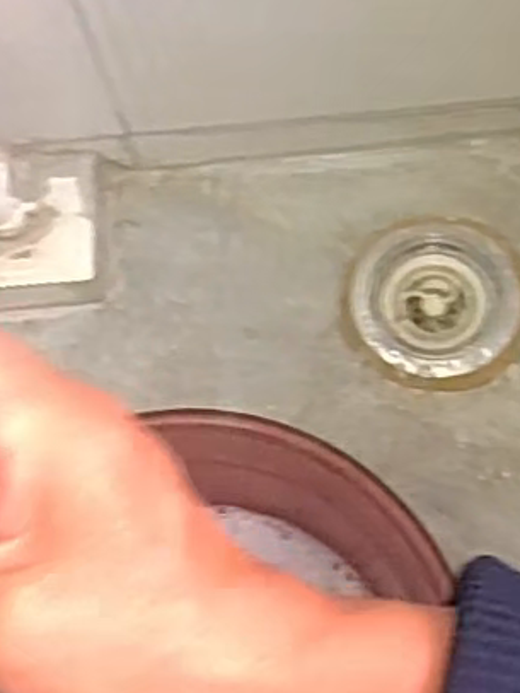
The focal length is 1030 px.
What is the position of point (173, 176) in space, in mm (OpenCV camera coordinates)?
(-64, -125, 788)

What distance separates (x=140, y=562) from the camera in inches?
9.85

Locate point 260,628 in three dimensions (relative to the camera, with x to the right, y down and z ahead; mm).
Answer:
(0, 71, 256)

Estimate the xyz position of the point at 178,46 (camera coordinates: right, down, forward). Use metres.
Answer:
(-0.051, -0.189, 0.680)

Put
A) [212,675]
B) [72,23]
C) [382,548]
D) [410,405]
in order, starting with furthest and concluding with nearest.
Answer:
[410,405] → [72,23] → [382,548] → [212,675]

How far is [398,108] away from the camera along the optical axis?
0.763 meters

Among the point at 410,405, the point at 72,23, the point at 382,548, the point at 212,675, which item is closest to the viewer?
the point at 212,675

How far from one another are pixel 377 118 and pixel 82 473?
0.569 metres

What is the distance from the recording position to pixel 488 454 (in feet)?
2.242

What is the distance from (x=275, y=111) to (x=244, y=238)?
92mm

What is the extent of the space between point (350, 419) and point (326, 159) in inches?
8.21

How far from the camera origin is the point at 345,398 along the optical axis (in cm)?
69.9

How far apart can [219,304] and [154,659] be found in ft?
1.676

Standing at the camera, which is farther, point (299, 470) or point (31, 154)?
point (31, 154)

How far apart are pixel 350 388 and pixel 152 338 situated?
0.145 metres

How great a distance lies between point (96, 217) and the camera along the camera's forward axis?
771 millimetres

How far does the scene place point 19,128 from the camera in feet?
2.399

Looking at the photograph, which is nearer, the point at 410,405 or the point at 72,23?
the point at 72,23

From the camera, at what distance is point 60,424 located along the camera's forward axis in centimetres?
25.3

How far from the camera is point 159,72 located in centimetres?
69.5

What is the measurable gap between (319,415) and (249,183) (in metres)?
0.198

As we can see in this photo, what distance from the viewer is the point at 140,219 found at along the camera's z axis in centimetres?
77.5

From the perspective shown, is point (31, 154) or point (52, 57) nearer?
point (52, 57)
